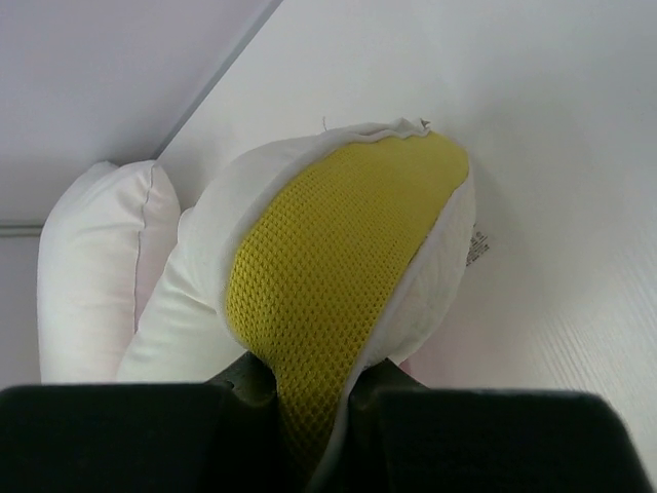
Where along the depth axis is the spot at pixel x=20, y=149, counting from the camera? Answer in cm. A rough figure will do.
The spot at pixel x=20, y=149 sits about 69cm away.
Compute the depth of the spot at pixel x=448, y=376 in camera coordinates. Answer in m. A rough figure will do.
Close to 0.39m.
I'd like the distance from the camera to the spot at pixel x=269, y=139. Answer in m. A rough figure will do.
Somewhere near 0.55m.
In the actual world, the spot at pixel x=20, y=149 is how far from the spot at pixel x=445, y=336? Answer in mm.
Best guess: 763mm.
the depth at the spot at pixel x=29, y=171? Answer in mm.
Depth: 756mm.
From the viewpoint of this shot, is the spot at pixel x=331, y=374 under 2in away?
No
